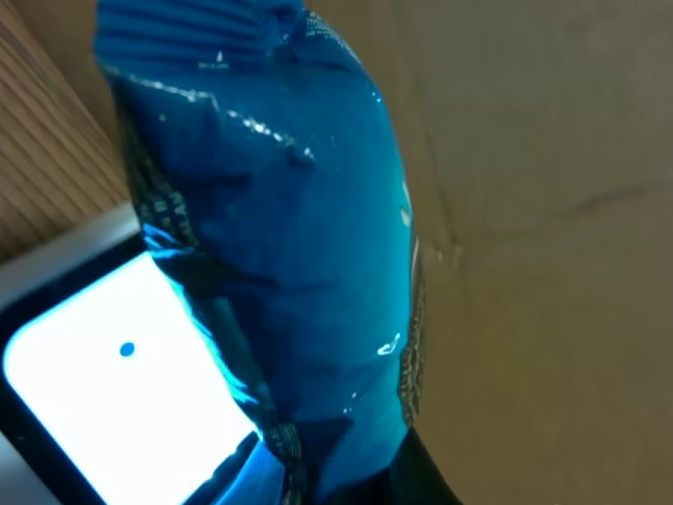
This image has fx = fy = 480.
[INFO] camera-to-white scanner located at x=97, y=377 distance: 115 millimetres
[INFO] estimated depth of the spot at x=492, y=266: 222 millimetres
[INFO] more distant: the spot at x=136, y=299 or the blue packet located at x=294, y=238: The spot at x=136, y=299
[INFO] the spot at x=647, y=153 depth value: 179 millimetres
[INFO] the spot at x=79, y=69 distance to camera: 216 millimetres
[INFO] larger camera distance the spot at x=244, y=339 or the spot at x=440, y=53: The spot at x=440, y=53
